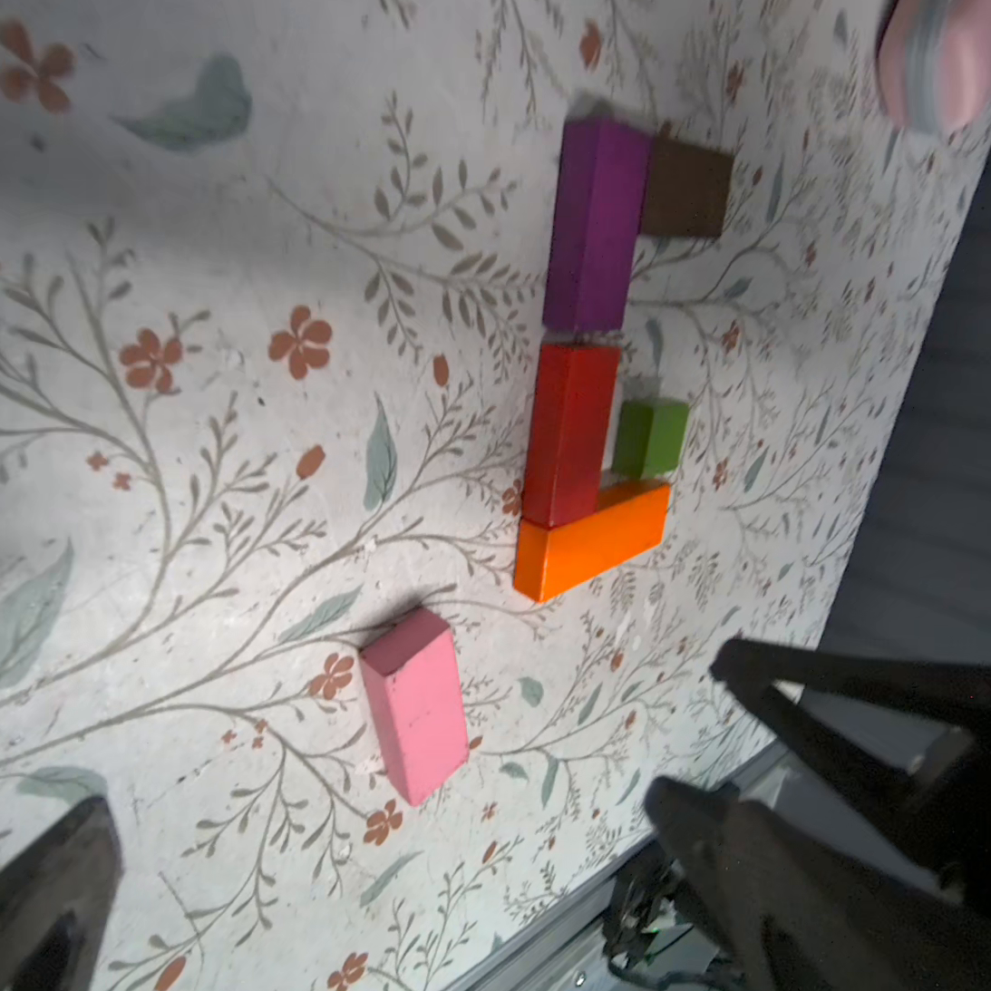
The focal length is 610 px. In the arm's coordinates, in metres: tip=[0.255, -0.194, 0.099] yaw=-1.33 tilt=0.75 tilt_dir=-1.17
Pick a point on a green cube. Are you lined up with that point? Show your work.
Green cube: at (653, 420)
Spot straight below the gripper: (203, 612)
Error right in the picture ≈ 0.181 m
Error up in the picture ≈ 0.017 m
Picture right, in the arm's axes = (cos(yaw), sin(yaw)) = (cos(-1.33), sin(-1.33)) = (0.238, -0.971)
Picture up, in the arm's axes = (-sin(yaw), cos(yaw)) = (0.971, 0.238)
Move = error right × picture right + error up × picture up = 0.181 × (0.238, -0.971) + 0.017 × (0.971, 0.238) = (0.060, -0.172) m
Goal = tip + move = (0.255, -0.194) + (0.060, -0.172) = (0.315, -0.366) m
Length of the move = √(0.060² + (-0.172)²) = 0.182 m
Lined up (within 0.02 m)? 0.182 ≥ 0.02, so no
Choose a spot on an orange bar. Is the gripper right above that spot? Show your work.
Orange bar: at (574, 551)
Spot straight below the gripper: (203, 612)
Error right in the picture ≈ 0.134 m
Error up in the picture ≈ -0.023 m (as if seen from straight overhead; perspective puts the point's pixel above the landing spot)
Picture right, in the arm's axes = (cos(yaw), sin(yaw)) = (cos(-1.33), sin(-1.33)) = (0.238, -0.971)
Picture up, in the arm's axes = (-sin(yaw), cos(yaw)) = (0.971, 0.238)
Move = error right × picture right + error up × picture up = 0.134 × (0.238, -0.971) + (-0.023) × (0.971, 0.238) = (0.010, -0.136) m
Goal = tip + move = (0.255, -0.194) + (0.010, -0.136) = (0.265, -0.330) m
Length of the move = √(0.010² + (-0.136)²) = 0.136 m
Lined up (within 0.02 m)? 0.136 ≥ 0.02, so no
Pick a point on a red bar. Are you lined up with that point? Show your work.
Red bar: at (580, 370)
Spot straight below the gripper: (203, 612)
Error right in the picture ≈ 0.127 m
Error up in the picture ≈ 0.043 m
Picture right, in the arm's axes = (cos(yaw), sin(yaw)) = (cos(-1.33), sin(-1.33)) = (0.238, -0.971)
Picture up, in the arm's axes = (-sin(yaw), cos(yaw)) = (0.971, 0.238)
Move = error right × picture right + error up × picture up = 0.127 × (0.238, -0.971) + 0.043 × (0.971, 0.238) = (0.072, -0.113) m
Goal = tip + move = (0.255, -0.194) + (0.072, -0.113) = (0.327, -0.307) m
Length of the move = √(0.072² + (-0.113)²) = 0.134 m
Lined up (within 0.02 m)? 0.134 ≥ 0.02, so no
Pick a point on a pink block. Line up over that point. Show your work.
Pink block: at (411, 680)
Spot straight below the gripper: (203, 612)
Error right in the picture ≈ 0.054 m
Error up in the picture ≈ -0.037 m
Picture right, in the arm's axes = (cos(yaw), sin(yaw)) = (cos(-1.33), sin(-1.33)) = (0.238, -0.971)
Picture up, in the arm's axes = (-sin(yaw), cos(yaw)) = (0.971, 0.238)
Move = error right × picture right + error up × picture up = 0.054 × (0.238, -0.971) + (-0.037) × (0.971, 0.238) = (-0.023, -0.061) m
Goal = tip + move = (0.255, -0.194) + (-0.023, -0.061) = (0.232, -0.255) m
Length of the move = √((-0.023)² + (-0.061)²) = 0.065 m
Already lined up (within 0.02 m)? 0.065 ≥ 0.02, so no
